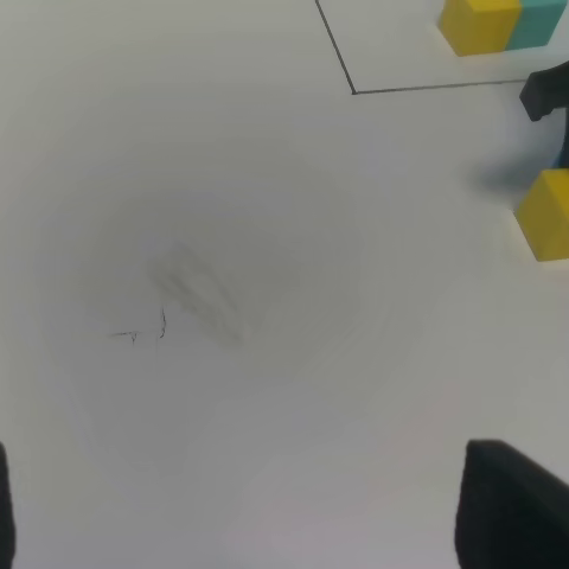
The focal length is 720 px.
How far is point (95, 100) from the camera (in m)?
0.50
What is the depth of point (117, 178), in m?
0.46
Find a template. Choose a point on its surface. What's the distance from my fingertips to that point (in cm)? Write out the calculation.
Where the fingertips would meet: pixel (241, 464), depth ≈ 12.4 cm
Template: pixel (500, 24), depth ≈ 54.0 cm
Ahead = object depth - fingertip depth = 54.0 - 12.4 = 41.6 cm
Right of the fingertips ≈ 20.4 cm
Down from the fingertips ≈ -22.7 cm
Distance = √(ahead² + right² + down²) = √(41.6² + 20.4² + (-22.7)²) = 51.6 cm
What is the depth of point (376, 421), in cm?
37.2
